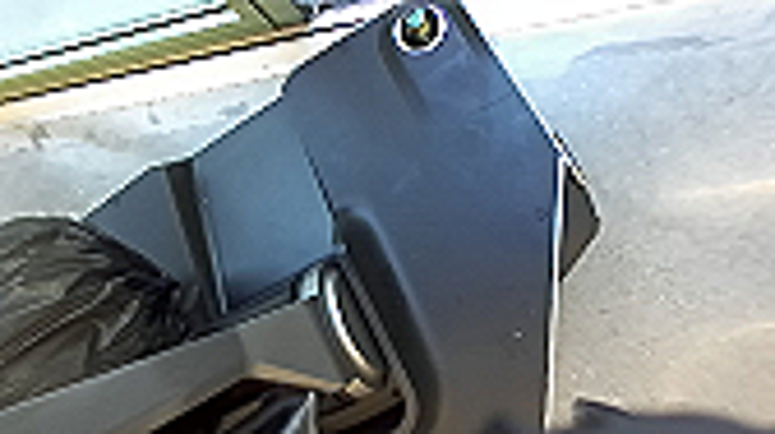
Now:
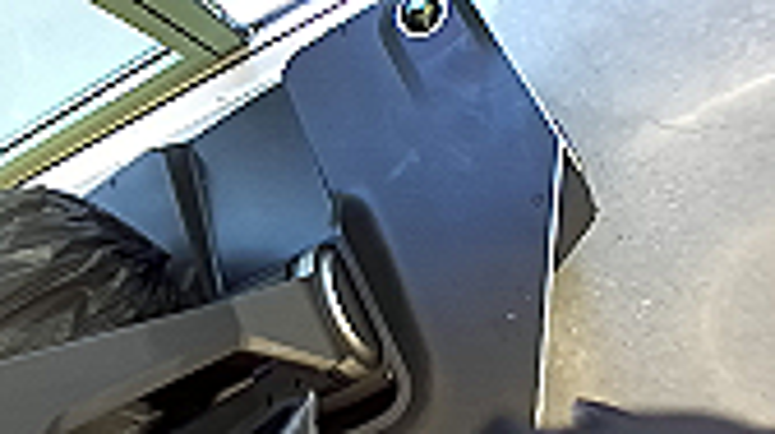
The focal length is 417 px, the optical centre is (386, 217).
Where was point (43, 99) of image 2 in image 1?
[90, 11]
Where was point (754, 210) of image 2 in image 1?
[754, 347]
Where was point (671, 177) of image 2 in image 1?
[684, 290]
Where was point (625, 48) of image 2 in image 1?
[681, 148]
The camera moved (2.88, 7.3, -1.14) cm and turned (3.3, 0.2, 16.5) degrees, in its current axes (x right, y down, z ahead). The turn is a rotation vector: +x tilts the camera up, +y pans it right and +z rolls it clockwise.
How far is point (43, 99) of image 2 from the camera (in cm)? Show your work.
Same point in image 1: (90, 11)
Lens distortion: small
Without the rotation = (90, 11) rotated by (-3.3, -0.2, -16.5) degrees = (52, 129)
Disparity in y = 129 − 99 = 30 px
Pixels from centre = 129 − 217 = -88 px
Depth = (focal length × move down − pixels from centre × move ahead) / disparity = (417 × 7.3 − (-88) × (-1.14)) / 30 = (3044.1 − 100.32) / 30 = 2943.78 / 30 = 98.1 cm
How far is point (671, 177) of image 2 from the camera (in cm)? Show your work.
Same point in image 1: (684, 290)
Lens distortion: small
Without the rotation = (684, 290) rotated by (-3.3, -0.2, -16.5) degrees = (695, 226)
Disparity in y = 226 − 177 = 49 px
Pixels from centre = 226 − 217 = 9 px
Depth = (focal length × move down − pixels from centre × move ahead) / disparity = (417 × 7.3 − 9 × (-1.14)) / 49 = (3044.1 − (-10.26)) / 49 = 3054.36 / 49 = 62.3 cm
